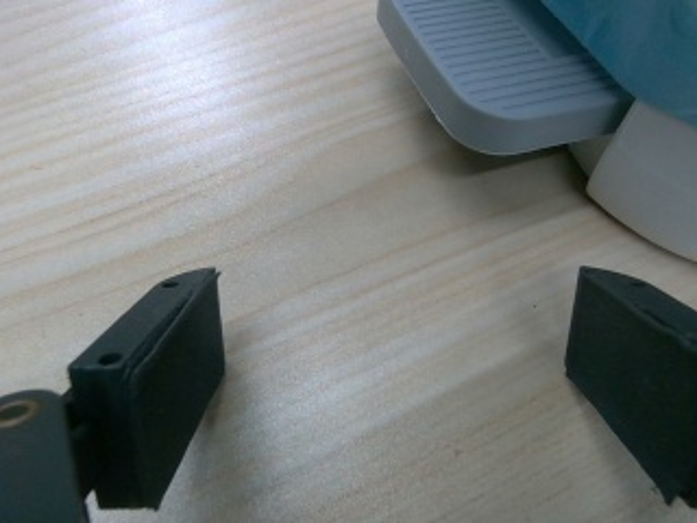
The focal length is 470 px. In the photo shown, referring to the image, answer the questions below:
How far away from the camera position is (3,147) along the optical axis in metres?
0.14

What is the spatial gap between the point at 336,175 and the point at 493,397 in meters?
0.07

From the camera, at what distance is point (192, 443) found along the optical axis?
0.10 meters

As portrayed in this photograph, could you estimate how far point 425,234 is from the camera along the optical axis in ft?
0.40

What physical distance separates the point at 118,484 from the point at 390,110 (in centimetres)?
12.0

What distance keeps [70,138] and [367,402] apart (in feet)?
0.38

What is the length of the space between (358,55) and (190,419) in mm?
128

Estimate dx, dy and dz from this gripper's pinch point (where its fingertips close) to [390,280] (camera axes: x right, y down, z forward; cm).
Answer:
(-0.1, -0.3, 0.2)

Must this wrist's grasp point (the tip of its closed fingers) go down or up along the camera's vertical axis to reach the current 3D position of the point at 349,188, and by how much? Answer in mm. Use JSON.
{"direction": "up", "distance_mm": 27}

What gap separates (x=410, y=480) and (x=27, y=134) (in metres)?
0.14

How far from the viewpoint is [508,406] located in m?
0.10

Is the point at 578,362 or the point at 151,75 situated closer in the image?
the point at 578,362

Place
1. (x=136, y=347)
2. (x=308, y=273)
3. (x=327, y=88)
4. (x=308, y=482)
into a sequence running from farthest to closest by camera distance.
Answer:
1. (x=327, y=88)
2. (x=308, y=273)
3. (x=308, y=482)
4. (x=136, y=347)

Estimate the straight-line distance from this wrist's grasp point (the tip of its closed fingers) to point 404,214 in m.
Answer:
0.02

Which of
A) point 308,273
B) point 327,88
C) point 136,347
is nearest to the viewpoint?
point 136,347

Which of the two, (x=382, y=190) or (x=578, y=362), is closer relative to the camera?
(x=578, y=362)

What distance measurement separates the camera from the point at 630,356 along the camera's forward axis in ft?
0.24

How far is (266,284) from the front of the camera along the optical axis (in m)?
0.12

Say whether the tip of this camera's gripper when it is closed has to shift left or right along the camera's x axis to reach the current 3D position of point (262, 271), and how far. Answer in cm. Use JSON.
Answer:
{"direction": "left", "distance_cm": 3.3}

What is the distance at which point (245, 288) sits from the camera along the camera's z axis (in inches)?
4.51

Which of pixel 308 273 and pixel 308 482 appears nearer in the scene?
pixel 308 482

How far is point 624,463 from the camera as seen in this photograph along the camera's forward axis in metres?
0.09

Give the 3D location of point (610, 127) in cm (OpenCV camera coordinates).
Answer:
(6.2, -3.1, 10.9)

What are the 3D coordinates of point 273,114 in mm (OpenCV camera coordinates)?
(-23, -45, 144)

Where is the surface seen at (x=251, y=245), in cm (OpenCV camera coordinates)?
(-2.5, -0.4, 12.1)

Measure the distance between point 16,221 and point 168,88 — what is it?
5.9 centimetres

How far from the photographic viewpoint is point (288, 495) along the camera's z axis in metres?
0.09
